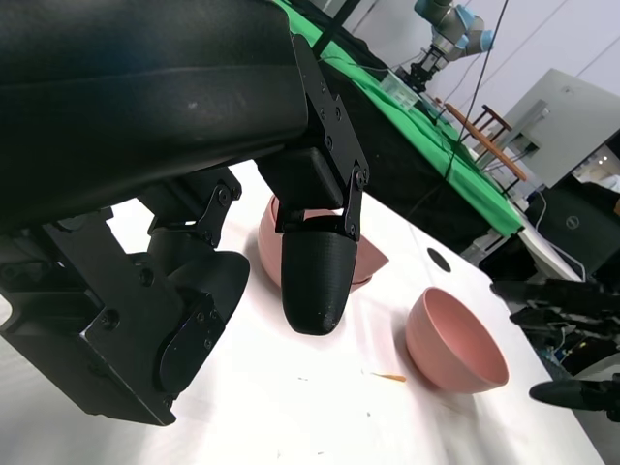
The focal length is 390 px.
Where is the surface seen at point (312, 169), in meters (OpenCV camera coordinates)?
(-0.001, -0.019, 0.115)

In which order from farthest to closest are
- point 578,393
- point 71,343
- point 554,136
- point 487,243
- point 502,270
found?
point 502,270 → point 554,136 → point 487,243 → point 578,393 → point 71,343

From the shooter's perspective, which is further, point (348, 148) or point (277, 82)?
point (348, 148)

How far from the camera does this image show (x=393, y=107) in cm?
100.7

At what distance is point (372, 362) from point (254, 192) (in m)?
0.226

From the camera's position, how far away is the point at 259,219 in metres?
0.410

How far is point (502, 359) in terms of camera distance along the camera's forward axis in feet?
1.348

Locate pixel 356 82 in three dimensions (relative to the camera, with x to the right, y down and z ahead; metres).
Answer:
(0.096, -0.355, 0.908)

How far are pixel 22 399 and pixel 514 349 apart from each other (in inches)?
25.38

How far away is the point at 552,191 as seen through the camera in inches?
75.93

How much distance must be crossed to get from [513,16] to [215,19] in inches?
91.70

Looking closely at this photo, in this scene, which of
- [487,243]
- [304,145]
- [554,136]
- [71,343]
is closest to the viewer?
[71,343]

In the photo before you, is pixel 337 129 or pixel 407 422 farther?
pixel 407 422

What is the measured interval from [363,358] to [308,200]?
266 mm

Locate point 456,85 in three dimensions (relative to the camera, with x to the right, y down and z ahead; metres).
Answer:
(0.745, -0.774, 2.013)

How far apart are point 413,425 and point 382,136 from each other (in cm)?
77.6

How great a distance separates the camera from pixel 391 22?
1.862 metres

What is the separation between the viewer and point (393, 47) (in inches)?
75.28

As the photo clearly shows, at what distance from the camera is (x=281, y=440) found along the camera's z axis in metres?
0.242

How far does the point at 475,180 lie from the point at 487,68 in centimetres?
117.4

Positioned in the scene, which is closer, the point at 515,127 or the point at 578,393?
the point at 578,393

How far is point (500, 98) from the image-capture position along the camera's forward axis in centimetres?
210.0

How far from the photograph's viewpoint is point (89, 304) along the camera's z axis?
0.257 feet
